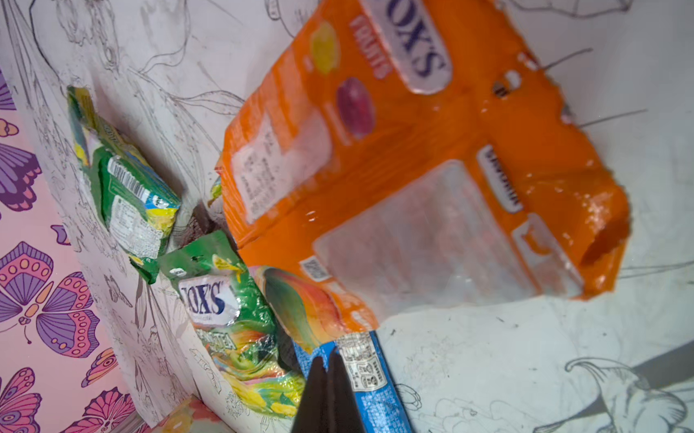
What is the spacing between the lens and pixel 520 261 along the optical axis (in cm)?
8.5

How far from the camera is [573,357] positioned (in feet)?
0.396

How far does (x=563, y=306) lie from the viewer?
11.5cm

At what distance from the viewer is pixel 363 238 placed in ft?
0.333

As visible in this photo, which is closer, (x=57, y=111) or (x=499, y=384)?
(x=499, y=384)

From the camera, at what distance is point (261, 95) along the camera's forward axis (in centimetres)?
10.6

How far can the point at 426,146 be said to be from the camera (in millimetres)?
84

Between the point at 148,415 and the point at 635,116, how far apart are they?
38.69 inches

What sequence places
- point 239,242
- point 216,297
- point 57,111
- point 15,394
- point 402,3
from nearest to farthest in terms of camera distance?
point 402,3 < point 239,242 < point 216,297 < point 57,111 < point 15,394

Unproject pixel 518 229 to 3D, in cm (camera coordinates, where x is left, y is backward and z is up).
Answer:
(-4.8, -8.2, -0.3)

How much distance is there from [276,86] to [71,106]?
0.216m

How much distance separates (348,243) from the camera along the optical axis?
0.342 feet

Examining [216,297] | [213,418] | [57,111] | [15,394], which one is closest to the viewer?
[216,297]

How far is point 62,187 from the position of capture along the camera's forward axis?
38.3cm

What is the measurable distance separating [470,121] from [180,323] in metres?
0.381

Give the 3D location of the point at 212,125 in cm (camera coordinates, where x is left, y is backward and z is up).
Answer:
(9.0, -17.6, 5.7)

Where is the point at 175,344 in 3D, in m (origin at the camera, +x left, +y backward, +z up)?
(0.239, -0.367, -0.166)

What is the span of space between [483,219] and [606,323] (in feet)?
0.236

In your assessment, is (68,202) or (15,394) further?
(15,394)

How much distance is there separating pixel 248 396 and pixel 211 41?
0.227 meters

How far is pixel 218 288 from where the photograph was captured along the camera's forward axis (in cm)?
17.5

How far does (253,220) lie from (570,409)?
15.9 centimetres

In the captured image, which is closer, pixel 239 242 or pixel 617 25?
pixel 617 25
